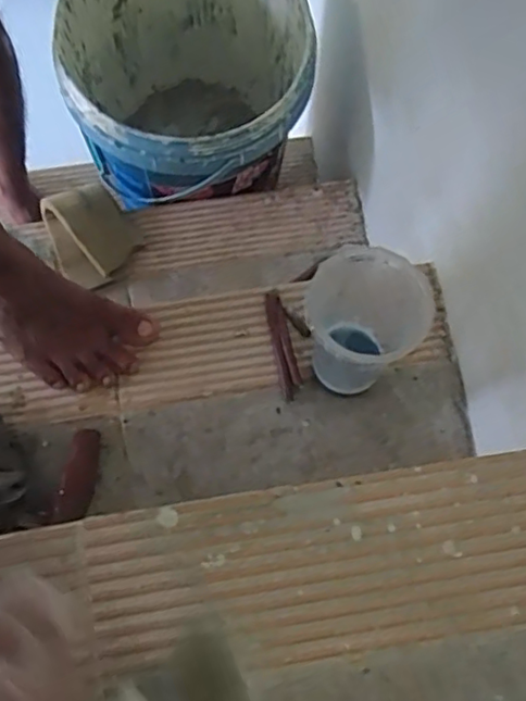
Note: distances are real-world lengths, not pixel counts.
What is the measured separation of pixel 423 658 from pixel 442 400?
30.7 centimetres

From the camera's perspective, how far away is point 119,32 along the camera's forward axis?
0.96 m

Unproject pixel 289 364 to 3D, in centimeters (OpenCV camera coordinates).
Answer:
(2.5, 1.4, 62.1)

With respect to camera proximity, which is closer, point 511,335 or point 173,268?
point 511,335

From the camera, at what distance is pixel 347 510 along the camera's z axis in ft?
1.23

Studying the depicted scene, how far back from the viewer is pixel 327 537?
370 mm

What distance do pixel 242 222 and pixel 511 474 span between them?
2.020 ft

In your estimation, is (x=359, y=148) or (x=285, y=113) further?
(x=359, y=148)

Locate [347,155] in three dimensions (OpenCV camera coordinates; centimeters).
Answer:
(12.0, -27.6, 96.8)

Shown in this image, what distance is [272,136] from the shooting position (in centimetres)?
82.7

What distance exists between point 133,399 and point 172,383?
0.130 feet

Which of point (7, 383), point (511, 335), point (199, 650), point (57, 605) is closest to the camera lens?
point (57, 605)

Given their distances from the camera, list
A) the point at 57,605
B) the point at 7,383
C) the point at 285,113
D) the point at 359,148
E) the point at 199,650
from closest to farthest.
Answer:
1. the point at 57,605
2. the point at 199,650
3. the point at 7,383
4. the point at 285,113
5. the point at 359,148

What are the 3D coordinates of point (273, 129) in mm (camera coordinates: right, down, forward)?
(12, -263, 816)

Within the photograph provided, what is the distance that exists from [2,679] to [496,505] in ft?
0.90

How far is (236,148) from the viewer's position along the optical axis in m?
0.80

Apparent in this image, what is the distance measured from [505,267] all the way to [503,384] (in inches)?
3.82

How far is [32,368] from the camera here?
0.60 meters

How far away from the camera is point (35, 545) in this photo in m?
0.36

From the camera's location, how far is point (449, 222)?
0.62 meters

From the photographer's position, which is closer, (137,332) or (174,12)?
(137,332)

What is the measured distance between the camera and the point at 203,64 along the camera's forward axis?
1065mm

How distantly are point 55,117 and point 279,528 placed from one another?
2.700 feet
